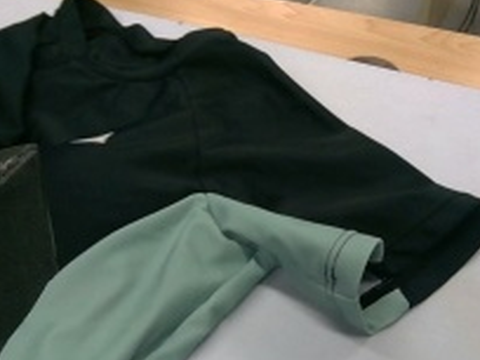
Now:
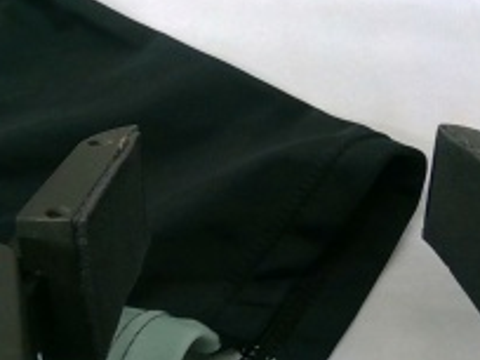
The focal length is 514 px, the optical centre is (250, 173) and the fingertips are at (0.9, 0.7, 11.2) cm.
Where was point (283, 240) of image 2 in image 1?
[413, 233]
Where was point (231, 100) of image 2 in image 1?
[390, 167]
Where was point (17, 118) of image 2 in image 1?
[268, 147]
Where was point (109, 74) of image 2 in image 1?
[320, 139]
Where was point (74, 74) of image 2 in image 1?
[300, 135]
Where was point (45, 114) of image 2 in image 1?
[285, 149]
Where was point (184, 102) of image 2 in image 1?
[364, 162]
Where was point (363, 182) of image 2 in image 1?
[462, 213]
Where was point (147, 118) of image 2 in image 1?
[342, 165]
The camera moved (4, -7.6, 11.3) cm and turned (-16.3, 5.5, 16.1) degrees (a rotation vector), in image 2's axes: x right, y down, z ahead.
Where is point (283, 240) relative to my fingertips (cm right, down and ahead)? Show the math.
Match in image 1: (413, 233)
Lens distortion: small
With the camera's turn undone = (413, 233) rotated by (16.3, -5.5, -16.1) degrees = (353, 47)
Shift in y = 47 - 240 = -193 px
Pixels from centre = 47 - 173 = -126 px
Depth = (focal length · move down - pixels from centre · move ahead) / shift = (514 · (-7.6) - (-126) · 11.3) / (-193) = (-3906.4 - (-1423.8)) / (-193) = -2482.6 / (-193) = 12.9 cm
Right of the camera = (x - centre x) · depth / focal length = (283 - 250) · 12.9 / 514 = 0.8 cm
Down from the camera = (y - centre y) · depth / focal length = (240 - 173) · 12.9 / 514 = 1.7 cm
Offset = (right, down, depth) - fingertips = (0.8, 1.7, 12.9) - (0.9, 0.7, 11.2) = (-0.1, 1.0, 1.7) cm
Is that point where the fingertips would close? maybe
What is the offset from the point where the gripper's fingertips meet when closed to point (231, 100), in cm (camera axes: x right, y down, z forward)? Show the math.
Match in image 1: (390, 167)
Lens distortion: small
With the camera's turn undone = (390, 167) rotated by (16.3, -5.5, -16.1) degrees = (316, -14)
Shift in y = -14 - 100 = -114 px
Pixels from centre = -14 - 173 = -187 px
Depth = (focal length · move down - pixels from centre · move ahead) / shift = (514 · (-7.6) - (-187) · 11.3) / (-114) = (-3906.4 - (-2113.1)) / (-114) = -1793.3 / (-114) = 15.7 cm
Right of the camera = (x - centre x) · depth / focal length = (231 - 250) · 15.7 / 514 = -0.6 cm
Down from the camera = (y - centre y) · depth / focal length = (100 - 173) · 15.7 / 514 = -2.2 cm
Offset = (right, down, depth) - fingertips = (-0.6, -2.2, 15.7) - (0.9, 0.7, 11.2) = (-1.5, -2.9, 4.5) cm
Is that point where the fingertips would close? no
